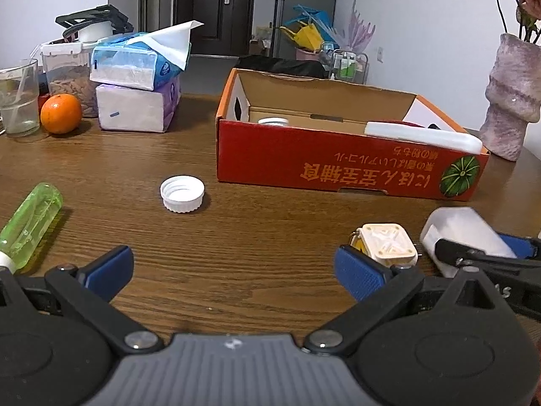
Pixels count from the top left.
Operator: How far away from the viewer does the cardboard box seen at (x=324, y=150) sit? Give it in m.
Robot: approximately 0.298 m
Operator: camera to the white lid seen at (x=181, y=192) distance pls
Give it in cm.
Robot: approximately 28.5 cm
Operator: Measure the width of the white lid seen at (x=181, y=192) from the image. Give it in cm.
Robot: approximately 3.8 cm
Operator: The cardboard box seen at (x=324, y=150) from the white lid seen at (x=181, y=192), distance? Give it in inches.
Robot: approximately 5.6 in
